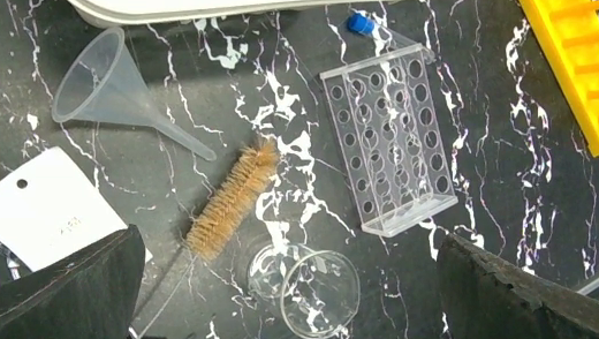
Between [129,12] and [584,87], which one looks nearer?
[129,12]

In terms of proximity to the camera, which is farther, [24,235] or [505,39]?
[505,39]

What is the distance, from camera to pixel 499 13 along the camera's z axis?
471mm

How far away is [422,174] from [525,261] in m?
0.18

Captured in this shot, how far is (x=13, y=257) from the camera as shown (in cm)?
29.2

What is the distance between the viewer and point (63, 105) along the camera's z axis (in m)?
0.30

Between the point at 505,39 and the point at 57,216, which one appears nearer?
the point at 57,216

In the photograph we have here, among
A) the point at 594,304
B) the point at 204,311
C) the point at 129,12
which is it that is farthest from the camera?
the point at 204,311

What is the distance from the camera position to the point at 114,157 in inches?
12.53

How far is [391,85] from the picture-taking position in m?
0.41

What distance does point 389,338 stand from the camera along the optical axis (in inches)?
16.85

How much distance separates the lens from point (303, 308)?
0.38 metres

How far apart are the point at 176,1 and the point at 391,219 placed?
0.833 ft

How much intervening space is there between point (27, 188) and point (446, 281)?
25.2 centimetres

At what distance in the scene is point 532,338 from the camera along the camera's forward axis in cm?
9.1

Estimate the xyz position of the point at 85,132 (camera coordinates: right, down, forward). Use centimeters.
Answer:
(-13.4, -2.3, 31.0)

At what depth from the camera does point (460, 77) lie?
1.483 ft

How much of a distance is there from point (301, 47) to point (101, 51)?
14.3cm

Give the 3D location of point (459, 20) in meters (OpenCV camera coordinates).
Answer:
(0.143, -0.133, 0.449)

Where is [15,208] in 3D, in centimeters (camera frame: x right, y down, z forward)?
(-16.6, 2.3, 28.7)

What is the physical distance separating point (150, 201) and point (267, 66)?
0.13 metres

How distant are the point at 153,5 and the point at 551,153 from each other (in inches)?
17.98

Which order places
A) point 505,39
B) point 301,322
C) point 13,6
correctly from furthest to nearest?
point 505,39 → point 301,322 → point 13,6
